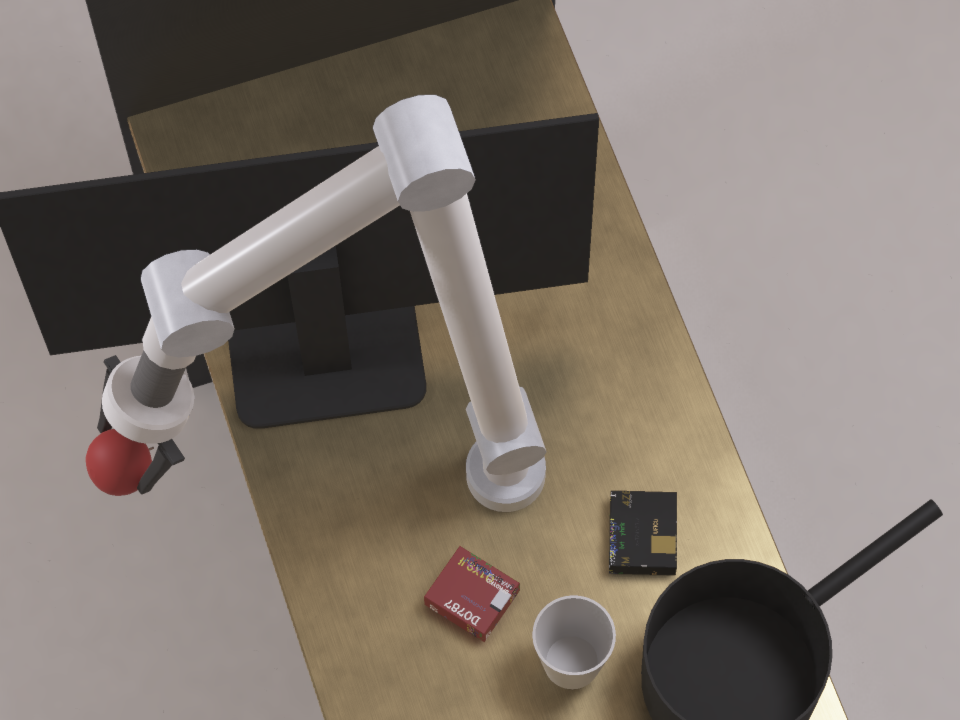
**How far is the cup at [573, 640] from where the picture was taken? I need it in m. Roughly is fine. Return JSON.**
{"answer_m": 2.9}

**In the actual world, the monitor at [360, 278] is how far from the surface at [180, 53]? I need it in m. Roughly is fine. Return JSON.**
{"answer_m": 0.4}

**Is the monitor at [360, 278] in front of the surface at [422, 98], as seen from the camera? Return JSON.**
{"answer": false}

